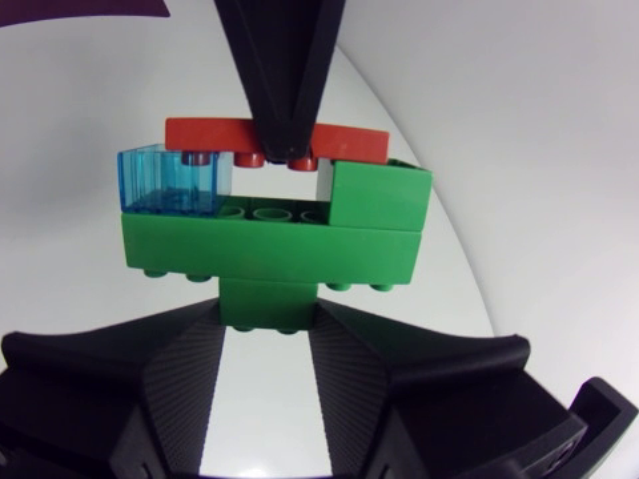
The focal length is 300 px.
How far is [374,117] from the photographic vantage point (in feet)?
2.19

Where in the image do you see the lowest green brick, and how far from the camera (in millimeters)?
[269,302], 96 millimeters

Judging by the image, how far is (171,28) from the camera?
37.8cm

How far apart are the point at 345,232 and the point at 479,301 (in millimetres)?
704

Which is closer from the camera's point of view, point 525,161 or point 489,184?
point 525,161

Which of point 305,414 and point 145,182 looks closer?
point 145,182

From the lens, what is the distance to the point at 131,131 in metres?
0.27

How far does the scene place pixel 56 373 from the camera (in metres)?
0.03

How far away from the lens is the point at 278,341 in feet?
0.97

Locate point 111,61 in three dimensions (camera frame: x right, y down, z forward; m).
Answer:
(-0.270, -0.240, 0.282)

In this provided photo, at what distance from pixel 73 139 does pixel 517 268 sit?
840mm

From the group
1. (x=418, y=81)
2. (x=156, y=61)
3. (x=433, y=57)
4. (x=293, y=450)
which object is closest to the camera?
(x=293, y=450)

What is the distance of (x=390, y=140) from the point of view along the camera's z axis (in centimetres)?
66.8

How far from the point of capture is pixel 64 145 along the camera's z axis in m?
0.21

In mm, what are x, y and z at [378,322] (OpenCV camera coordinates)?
(15, 21, 73)

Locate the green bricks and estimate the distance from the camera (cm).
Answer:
[269, 246], 9.0 cm

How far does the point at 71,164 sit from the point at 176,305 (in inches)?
6.99

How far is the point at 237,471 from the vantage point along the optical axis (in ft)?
0.70

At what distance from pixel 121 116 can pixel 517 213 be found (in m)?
0.75

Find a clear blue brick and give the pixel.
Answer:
(169, 180)
